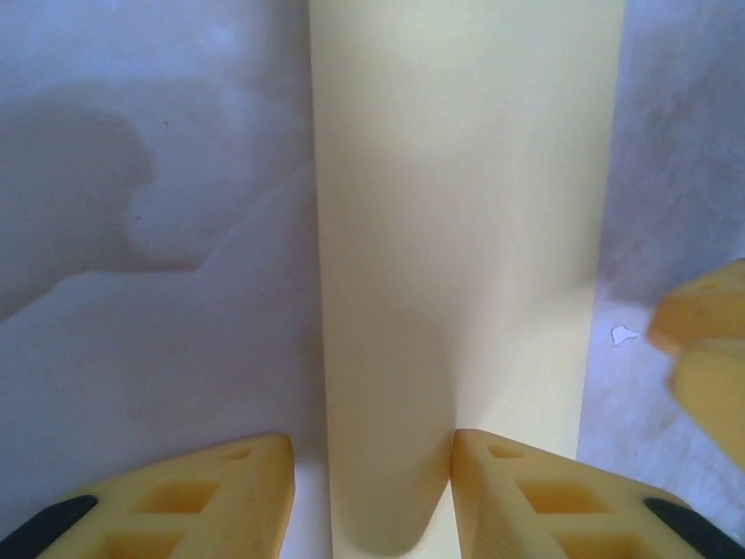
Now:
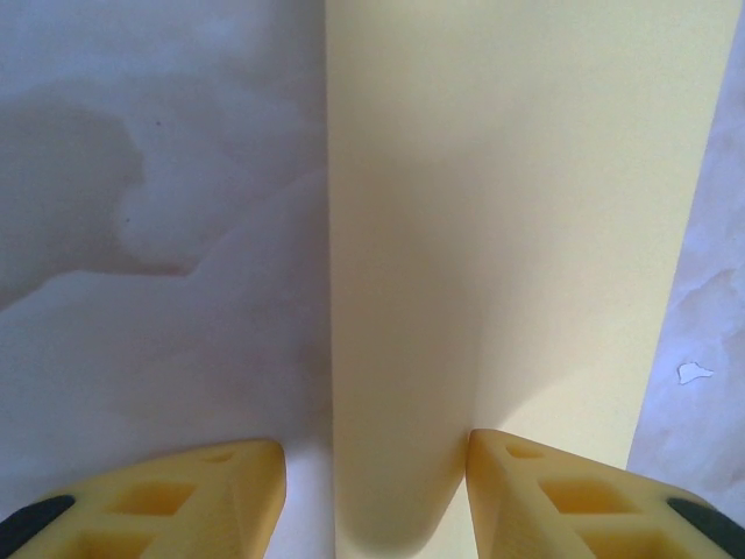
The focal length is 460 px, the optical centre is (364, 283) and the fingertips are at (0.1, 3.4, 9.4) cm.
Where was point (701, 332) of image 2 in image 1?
[625, 297]
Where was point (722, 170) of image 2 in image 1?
[628, 158]
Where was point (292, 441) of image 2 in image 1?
[297, 432]
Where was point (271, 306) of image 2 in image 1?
[272, 297]
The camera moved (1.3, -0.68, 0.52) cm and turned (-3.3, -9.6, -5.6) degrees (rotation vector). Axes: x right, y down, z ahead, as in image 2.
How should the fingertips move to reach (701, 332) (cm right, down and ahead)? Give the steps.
Same point in image 1: (625, 297)
Lens distortion: small
With the camera's turn undone = (625, 297) rotated by (3.3, 9.6, 5.6) degrees = (736, 303)
Disparity in x = 736 - 701 = 35 px
Pixels from centre = 736 - 364 = 372 px
Depth = (focal length * move right - pixels from centre * move ahead) / disparity = (460 * 1.3 - 372 * 0.52) / 35 = (598 - 193.44) / 35 = 404.56 / 35 = 11.6 cm
Right of the camera = (x - centre x) * depth / focal length = (701 - 364) * 11.6 / 460 = 8.5 cm
Down from the camera = (y - centre y) * depth / focal length = (332 - 283) * 11.6 / 460 = 1.2 cm
From the fingertips = (right, down, depth) - fingertips = (8.5, 1.2, 11.6) - (0.1, 3.4, 9.4) = (8.4, -2.2, 2.2) cm
Between the fingers? no
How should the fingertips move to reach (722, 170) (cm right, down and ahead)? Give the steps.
Same point in image 1: (628, 158)
Lens distortion: small
With the camera's turn undone = (628, 158) rotated by (3.3, 9.6, 5.6) degrees = (763, 146)
Disparity in x = 763 - 722 = 41 px
Pixels from centre = 763 - 364 = 399 px
Depth = (focal length * move right - pixels from centre * move ahead) / disparity = (460 * 1.3 - 399 * 0.52) / 41 = (598 - 207.48) / 41 = 390.52 / 41 = 9.5 cm
Right of the camera = (x - centre x) * depth / focal length = (722 - 364) * 9.5 / 460 = 7.4 cm
Down from the camera = (y - centre y) * depth / focal length = (170 - 283) * 9.5 / 460 = -2.3 cm
From the fingertips = (right, down, depth) - fingertips = (7.4, -2.3, 9.5) - (0.1, 3.4, 9.4) = (7.3, -5.7, 0.1) cm
Between the fingers? no
